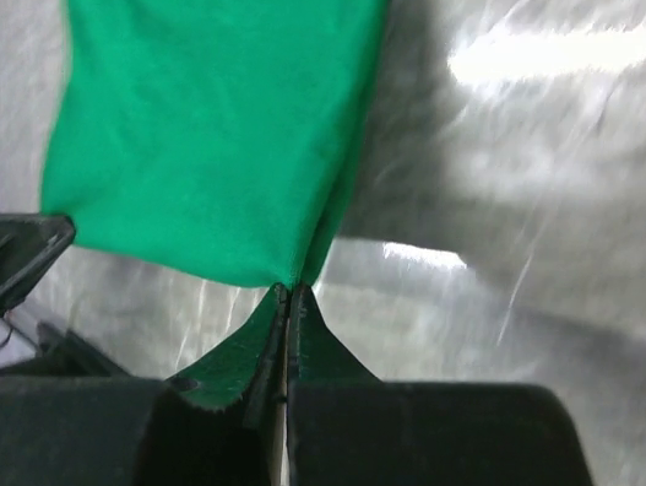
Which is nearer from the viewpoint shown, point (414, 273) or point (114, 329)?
point (414, 273)

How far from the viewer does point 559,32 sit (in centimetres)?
13.0

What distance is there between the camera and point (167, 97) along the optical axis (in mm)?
252

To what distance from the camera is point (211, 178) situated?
0.752 ft

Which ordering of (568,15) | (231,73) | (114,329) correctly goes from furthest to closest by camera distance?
1. (114,329)
2. (231,73)
3. (568,15)

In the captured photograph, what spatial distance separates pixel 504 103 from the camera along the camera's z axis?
14.4 centimetres

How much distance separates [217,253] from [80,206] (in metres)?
0.13

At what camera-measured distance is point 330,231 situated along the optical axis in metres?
0.18

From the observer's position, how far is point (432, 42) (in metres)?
0.16

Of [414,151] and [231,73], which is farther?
[231,73]

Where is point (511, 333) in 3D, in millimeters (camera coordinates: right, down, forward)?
(60, 29, 155)

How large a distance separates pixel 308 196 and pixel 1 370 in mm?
435

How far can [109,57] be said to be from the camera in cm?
28.8

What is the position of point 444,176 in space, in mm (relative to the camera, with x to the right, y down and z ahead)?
(40, -22, 162)

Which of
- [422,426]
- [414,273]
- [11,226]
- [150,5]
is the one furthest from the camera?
[11,226]

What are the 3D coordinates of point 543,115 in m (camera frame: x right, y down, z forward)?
(0.062, -0.036, 0.137)

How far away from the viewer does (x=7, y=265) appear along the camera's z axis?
28.8 centimetres

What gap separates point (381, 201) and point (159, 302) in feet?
0.70

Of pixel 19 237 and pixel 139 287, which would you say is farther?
pixel 139 287

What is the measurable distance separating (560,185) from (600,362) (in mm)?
51

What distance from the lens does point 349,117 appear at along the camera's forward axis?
17.3 centimetres

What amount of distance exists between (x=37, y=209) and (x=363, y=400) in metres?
0.58

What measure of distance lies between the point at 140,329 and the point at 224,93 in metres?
0.22
